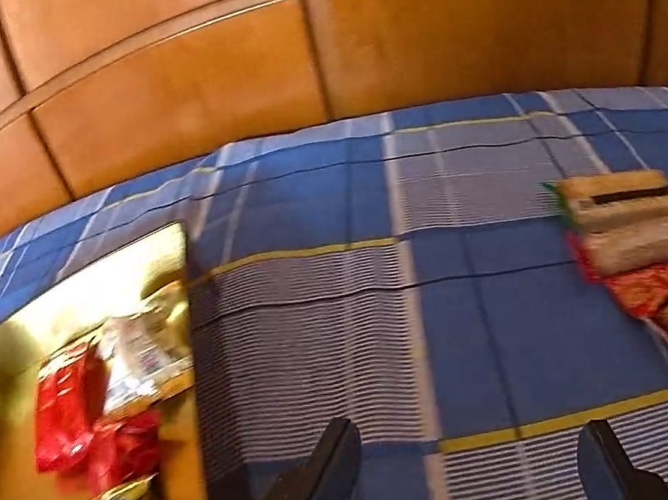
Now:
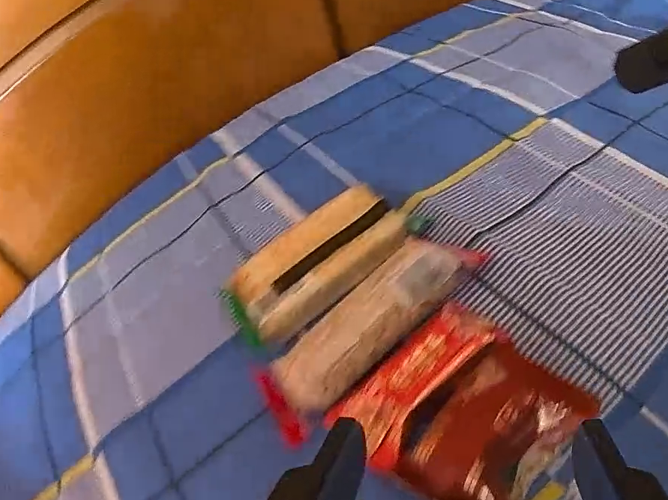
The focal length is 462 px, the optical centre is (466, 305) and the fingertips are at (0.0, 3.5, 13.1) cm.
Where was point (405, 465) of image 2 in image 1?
[657, 315]
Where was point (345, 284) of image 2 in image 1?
[640, 217]
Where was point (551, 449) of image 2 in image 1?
out of view
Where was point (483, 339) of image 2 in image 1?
out of view
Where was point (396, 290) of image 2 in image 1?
out of view
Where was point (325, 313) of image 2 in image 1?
[626, 225]
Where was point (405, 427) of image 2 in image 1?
[662, 298]
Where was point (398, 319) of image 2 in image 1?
out of view
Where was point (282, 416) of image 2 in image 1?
[585, 264]
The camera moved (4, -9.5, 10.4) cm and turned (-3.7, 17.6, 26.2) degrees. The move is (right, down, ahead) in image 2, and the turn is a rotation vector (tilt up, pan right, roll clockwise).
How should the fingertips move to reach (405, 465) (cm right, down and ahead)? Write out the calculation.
Same point in image 1: (657, 315)
Lens distortion: small
Corrected for the turn = (657, 315) rotated by (3.7, -17.6, -26.2) degrees = (490, 237)
Disparity in y = 237 - 465 = -228 px
Pixels from centre = 237 - 305 = -68 px
Depth = (focal length × move down - pixels from centre × move ahead) / disparity = (462 × (-9.5) - (-68) × 10.4) / (-228) = (-4389 - (-707.2)) / (-228) = -3681.8 / (-228) = 16.1 cm
Right of the camera ≈ -2.2 cm
Down from the camera ≈ 5.9 cm
Offset = (right, down, depth) - fingertips = (-2.2, 5.9, 16.1) - (0.0, 3.5, 13.1) = (-2.2, 2.4, 3.0) cm
Between the fingers? no
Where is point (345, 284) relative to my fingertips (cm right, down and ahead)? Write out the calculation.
Same point in image 1: (640, 217)
Lens distortion: too large to triangulate
Estimated depth ≈ 20.9 cm
Right of the camera = (x - centre x) × depth / focal length = (345 - 466) × 20.9 / 462 = -5.5 cm
Down from the camera = (y - centre y) × depth / focal length = (284 - 305) × 20.9 / 462 = -0.9 cm
Offset = (right, down, depth) - fingertips = (-5.5, -0.9, 20.9) - (0.0, 3.5, 13.1) = (-5.5, -4.4, 7.8) cm
Between the fingers? no
